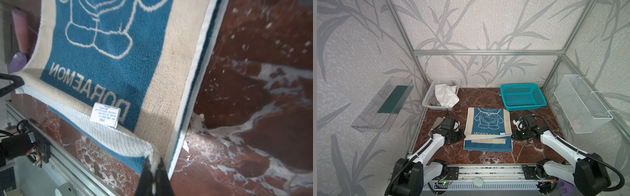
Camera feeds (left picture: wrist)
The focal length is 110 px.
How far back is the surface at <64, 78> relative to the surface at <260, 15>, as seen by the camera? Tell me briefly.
106 millimetres.
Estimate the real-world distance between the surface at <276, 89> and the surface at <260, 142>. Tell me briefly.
Estimated: 50 millimetres.
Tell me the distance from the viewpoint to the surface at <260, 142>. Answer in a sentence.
That's 108 millimetres.
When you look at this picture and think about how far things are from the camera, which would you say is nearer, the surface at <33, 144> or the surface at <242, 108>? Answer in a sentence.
The nearer one is the surface at <242, 108>.
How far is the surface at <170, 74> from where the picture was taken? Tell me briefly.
129 millimetres, roughly.
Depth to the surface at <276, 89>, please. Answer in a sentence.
I'd say 98 millimetres.
